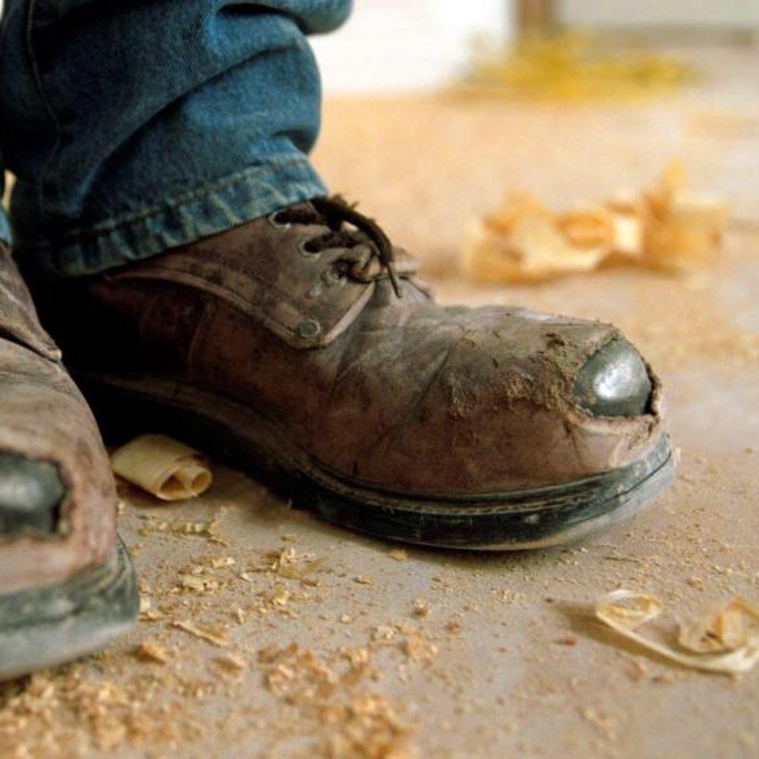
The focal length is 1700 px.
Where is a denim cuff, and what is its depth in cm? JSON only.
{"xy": [174, 218], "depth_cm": 73.2}
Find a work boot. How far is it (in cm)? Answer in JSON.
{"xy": [373, 384], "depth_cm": 68.0}
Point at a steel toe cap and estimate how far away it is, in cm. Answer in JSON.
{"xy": [4, 494], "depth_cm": 57.5}
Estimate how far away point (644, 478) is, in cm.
65.5
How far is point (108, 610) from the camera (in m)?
0.585
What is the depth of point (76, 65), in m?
0.746
